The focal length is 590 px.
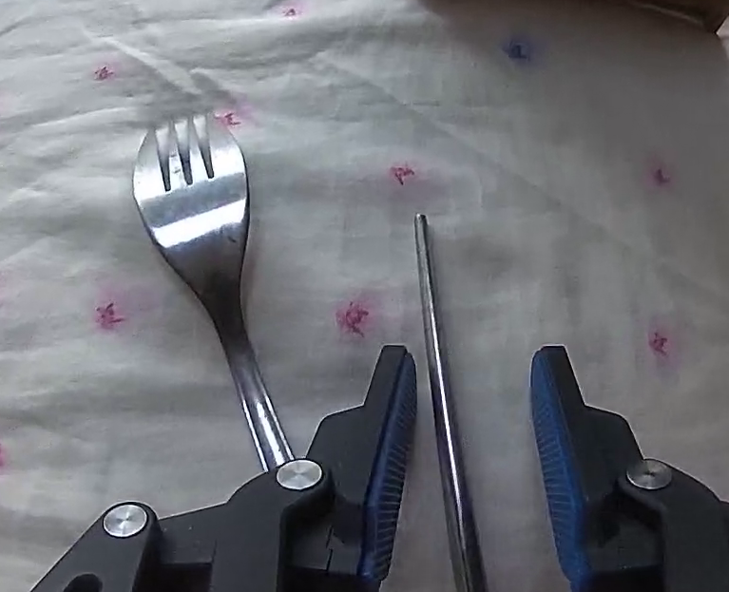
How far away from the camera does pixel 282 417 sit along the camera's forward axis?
124 millimetres

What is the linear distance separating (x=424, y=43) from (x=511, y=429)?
118mm

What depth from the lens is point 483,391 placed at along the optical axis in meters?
0.128

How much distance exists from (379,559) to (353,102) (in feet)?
0.401

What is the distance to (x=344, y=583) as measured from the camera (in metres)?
0.071

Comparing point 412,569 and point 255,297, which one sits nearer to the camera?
point 412,569

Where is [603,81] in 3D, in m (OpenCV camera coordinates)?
(0.076, -0.069, 0.170)

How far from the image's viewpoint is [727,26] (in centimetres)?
19.3

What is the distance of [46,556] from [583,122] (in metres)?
0.184

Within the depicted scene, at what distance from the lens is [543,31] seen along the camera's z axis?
0.177 meters

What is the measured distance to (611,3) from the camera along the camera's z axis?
0.188 m

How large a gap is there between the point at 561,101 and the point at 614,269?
58 millimetres

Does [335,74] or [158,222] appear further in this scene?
[335,74]

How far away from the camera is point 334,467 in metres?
0.088

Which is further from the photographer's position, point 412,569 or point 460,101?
point 460,101

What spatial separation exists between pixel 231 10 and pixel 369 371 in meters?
0.123

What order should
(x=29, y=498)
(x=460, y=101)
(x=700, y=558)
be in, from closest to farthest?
(x=700, y=558), (x=29, y=498), (x=460, y=101)

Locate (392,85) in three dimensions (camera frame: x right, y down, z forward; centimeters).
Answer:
(0.7, -6.0, 16.2)

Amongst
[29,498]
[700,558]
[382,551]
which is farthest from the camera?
[29,498]

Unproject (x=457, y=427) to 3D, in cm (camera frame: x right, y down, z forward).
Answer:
(1.9, 2.9, 12.5)

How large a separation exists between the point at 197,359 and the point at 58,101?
9.3 centimetres

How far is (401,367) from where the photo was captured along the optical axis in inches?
4.63

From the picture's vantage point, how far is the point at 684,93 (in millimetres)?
171
